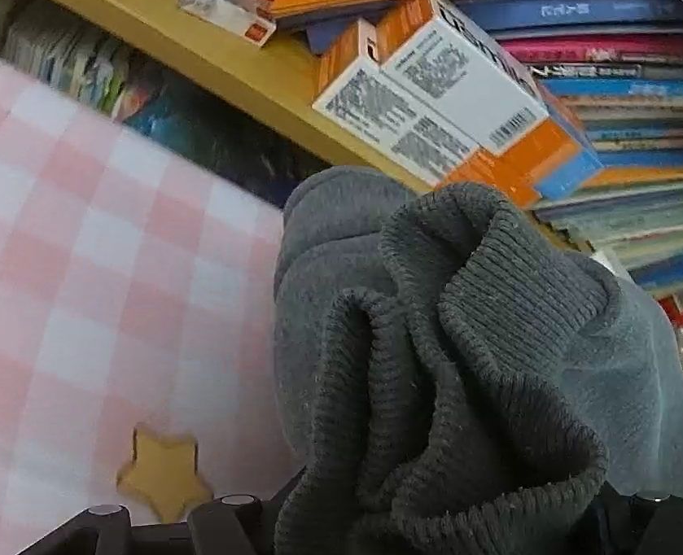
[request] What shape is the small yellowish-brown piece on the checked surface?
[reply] It is shaped like a five-pointed star.
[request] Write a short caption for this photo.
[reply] A bundled grey ribbed-edged fabric item sits on a pink and white checked surface beside a crowded shelf.
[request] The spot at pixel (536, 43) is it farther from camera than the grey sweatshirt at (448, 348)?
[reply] Yes.
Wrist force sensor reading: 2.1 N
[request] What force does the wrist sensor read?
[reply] The wrist force sensor reads 2.1 N.
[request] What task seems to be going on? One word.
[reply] Folding
